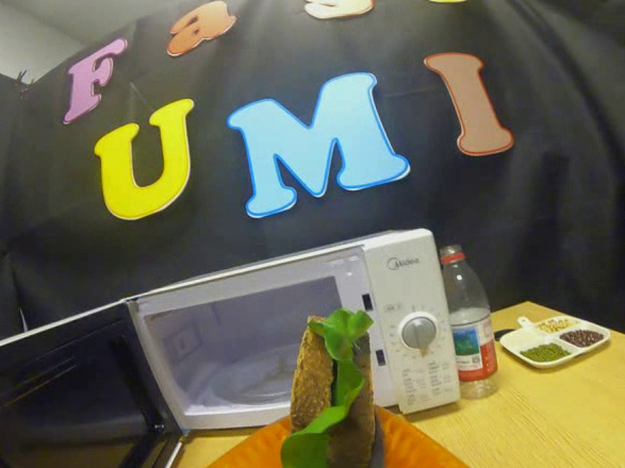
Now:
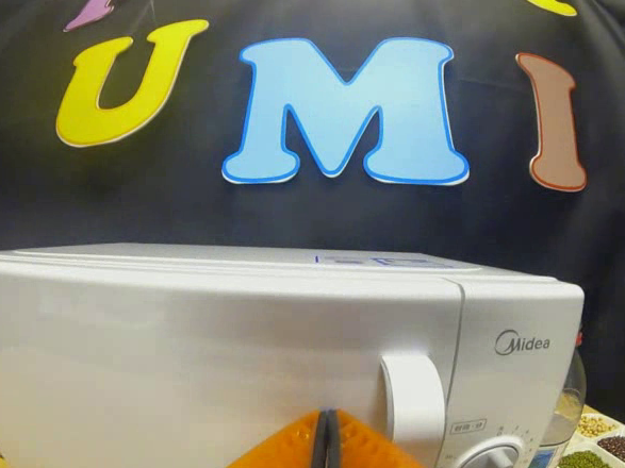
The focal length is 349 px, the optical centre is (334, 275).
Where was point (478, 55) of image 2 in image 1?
[396, 70]
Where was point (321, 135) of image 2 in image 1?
[304, 170]
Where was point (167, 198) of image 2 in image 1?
[216, 237]
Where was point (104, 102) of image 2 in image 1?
[140, 181]
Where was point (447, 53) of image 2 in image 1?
[371, 79]
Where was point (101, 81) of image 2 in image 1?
[129, 164]
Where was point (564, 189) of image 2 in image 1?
[493, 152]
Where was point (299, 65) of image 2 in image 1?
[272, 121]
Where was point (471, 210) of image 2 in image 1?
[422, 190]
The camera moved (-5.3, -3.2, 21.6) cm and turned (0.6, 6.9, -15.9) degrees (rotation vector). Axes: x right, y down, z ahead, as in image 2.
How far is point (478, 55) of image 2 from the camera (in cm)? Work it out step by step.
In image 1: (396, 70)
Lens distortion: too large to triangulate
Depth ≈ 43.5 cm
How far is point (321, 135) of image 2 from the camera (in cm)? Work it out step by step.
In image 1: (304, 170)
Lens distortion: too large to triangulate
Depth ≈ 44.9 cm
